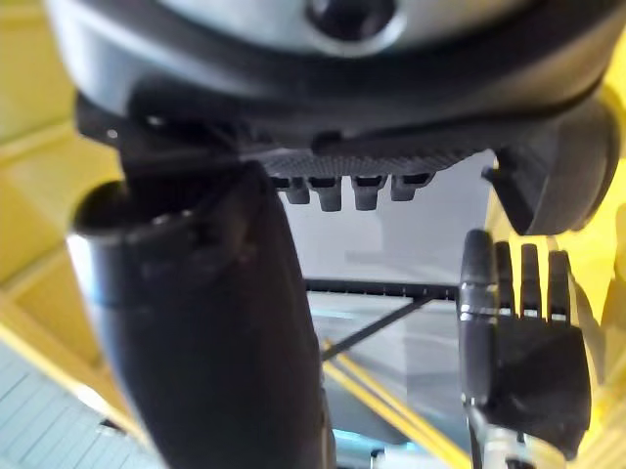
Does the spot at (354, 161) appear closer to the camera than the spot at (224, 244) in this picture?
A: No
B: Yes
A: No
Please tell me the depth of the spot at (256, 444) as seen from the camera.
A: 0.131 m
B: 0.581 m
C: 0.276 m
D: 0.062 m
D: 0.062 m
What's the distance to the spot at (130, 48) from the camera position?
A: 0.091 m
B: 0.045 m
B: 0.045 m
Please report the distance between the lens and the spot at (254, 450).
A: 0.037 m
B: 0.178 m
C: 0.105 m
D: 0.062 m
D: 0.062 m
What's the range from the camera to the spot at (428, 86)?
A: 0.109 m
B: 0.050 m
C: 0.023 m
B: 0.050 m
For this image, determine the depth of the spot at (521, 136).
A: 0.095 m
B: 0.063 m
B: 0.063 m
